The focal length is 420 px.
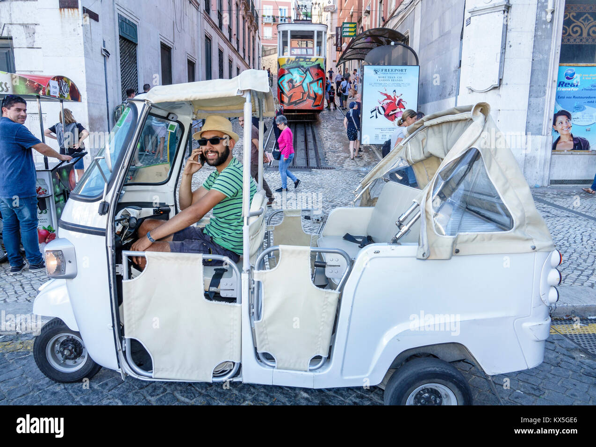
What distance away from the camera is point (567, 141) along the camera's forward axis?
10.8m

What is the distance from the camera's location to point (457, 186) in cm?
257

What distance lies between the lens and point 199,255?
2.41m

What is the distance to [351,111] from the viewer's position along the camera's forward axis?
13333mm

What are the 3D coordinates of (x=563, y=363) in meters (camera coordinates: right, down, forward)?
(2.16, 1.14, 3.41)

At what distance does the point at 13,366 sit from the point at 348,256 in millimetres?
2784

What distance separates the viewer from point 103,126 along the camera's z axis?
10939 millimetres

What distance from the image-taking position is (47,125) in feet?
33.5

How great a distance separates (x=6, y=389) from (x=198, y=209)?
1.88 meters

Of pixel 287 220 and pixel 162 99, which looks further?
pixel 287 220

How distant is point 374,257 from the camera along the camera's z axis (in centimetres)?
233

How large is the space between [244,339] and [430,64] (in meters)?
15.1

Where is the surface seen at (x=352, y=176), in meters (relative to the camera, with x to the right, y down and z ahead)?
(1.56, -1.37, 12.05)

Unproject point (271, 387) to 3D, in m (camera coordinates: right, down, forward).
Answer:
(-0.19, 1.20, 3.05)

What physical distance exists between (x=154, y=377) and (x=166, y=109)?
191 centimetres

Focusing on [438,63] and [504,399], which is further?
[438,63]

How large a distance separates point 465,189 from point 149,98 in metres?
2.01

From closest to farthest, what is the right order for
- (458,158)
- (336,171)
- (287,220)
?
(458,158), (287,220), (336,171)

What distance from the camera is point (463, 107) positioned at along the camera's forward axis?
2743 mm

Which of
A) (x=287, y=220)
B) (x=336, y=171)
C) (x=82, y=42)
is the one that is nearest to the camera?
(x=287, y=220)

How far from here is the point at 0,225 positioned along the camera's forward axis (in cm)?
554
